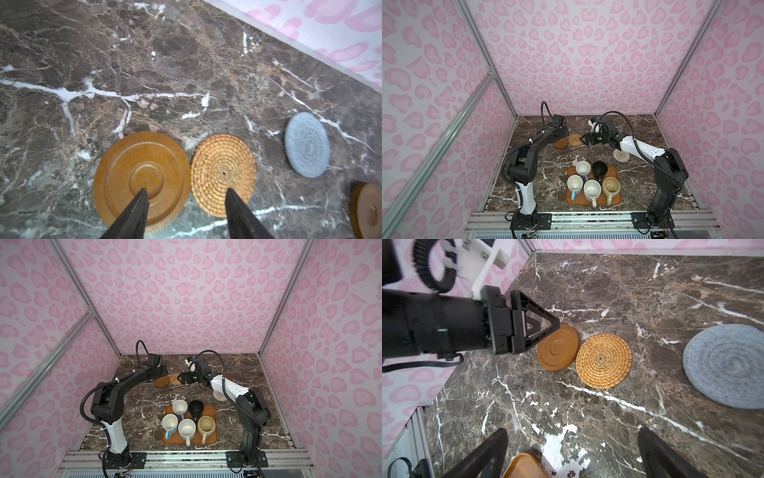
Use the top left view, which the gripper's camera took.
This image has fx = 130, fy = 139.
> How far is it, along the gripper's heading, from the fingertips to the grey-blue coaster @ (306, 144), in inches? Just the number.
5.2
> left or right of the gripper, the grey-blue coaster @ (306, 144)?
right
